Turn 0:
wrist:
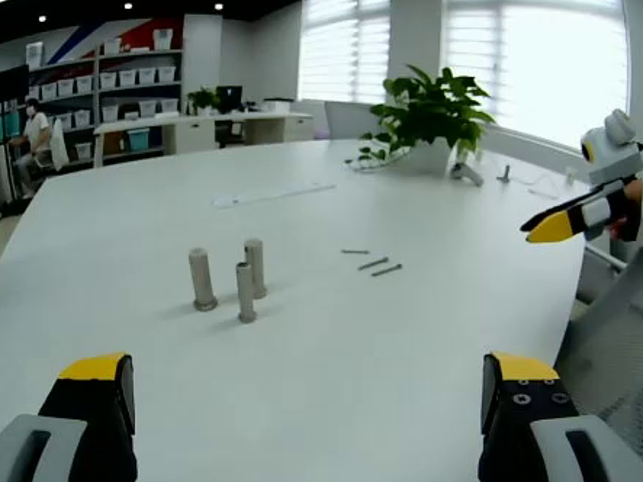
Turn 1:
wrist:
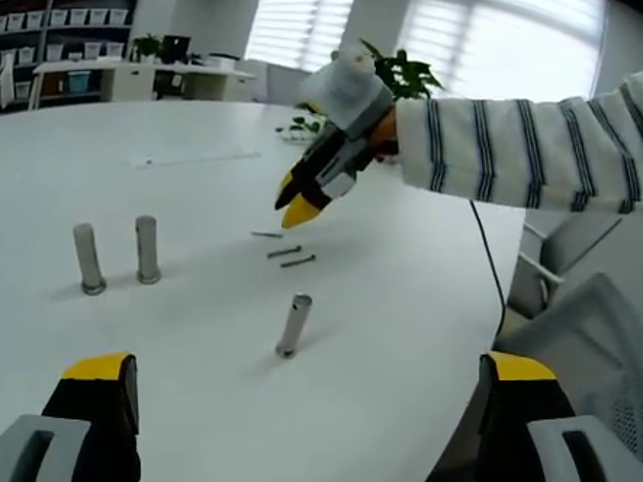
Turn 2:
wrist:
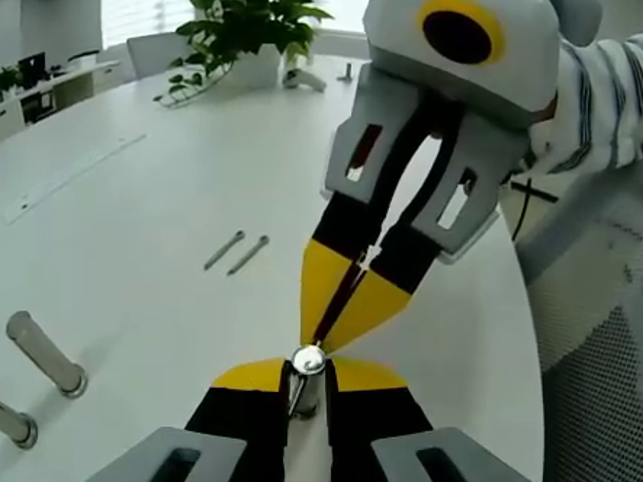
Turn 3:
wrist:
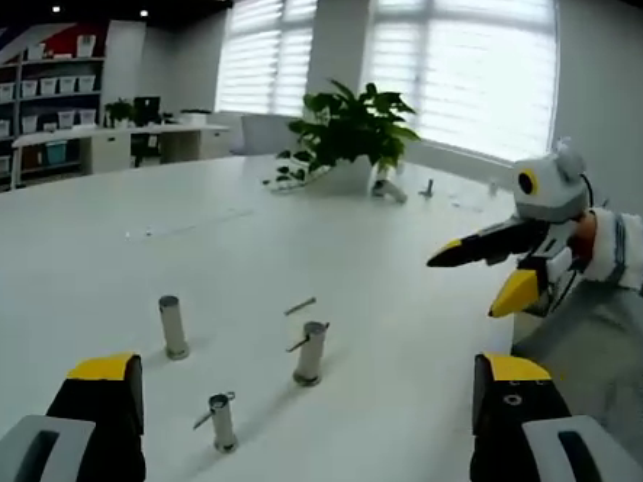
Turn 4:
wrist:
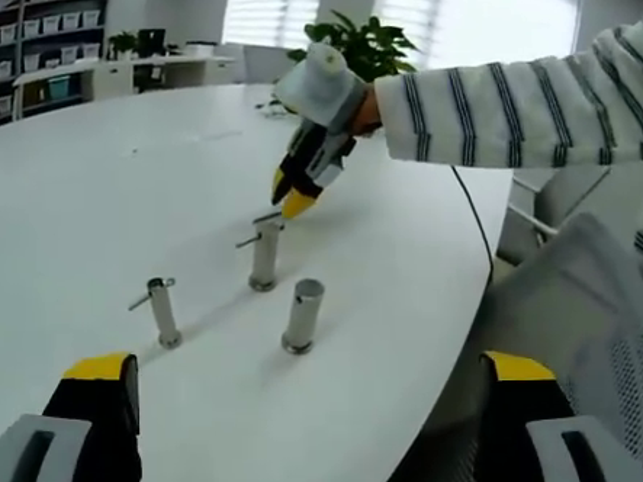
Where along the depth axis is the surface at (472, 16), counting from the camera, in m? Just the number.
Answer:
1.72
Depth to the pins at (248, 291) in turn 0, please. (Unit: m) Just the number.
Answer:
0.28
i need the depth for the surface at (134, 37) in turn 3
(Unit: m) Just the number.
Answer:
3.76
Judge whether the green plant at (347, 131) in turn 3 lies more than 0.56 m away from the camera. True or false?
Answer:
true
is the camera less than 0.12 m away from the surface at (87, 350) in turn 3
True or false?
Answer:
false
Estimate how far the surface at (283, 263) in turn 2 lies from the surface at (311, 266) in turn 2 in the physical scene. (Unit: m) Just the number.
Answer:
0.12
